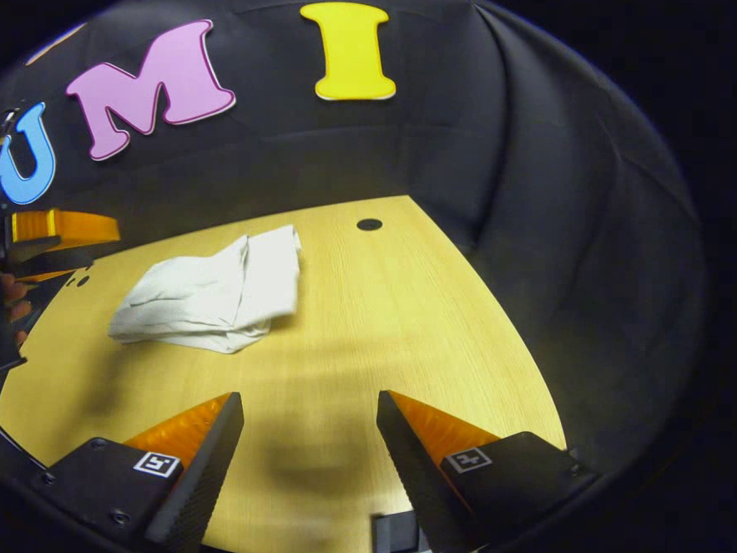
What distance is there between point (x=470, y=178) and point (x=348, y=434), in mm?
Around 651 mm.
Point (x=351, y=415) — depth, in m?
Around 0.247 m.
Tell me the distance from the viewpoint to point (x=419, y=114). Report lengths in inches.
Around 19.4 in.
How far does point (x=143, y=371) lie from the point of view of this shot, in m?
Around 0.268 m.
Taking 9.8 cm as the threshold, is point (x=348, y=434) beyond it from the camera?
Yep.
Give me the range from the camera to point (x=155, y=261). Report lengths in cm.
Around 47.7 cm.
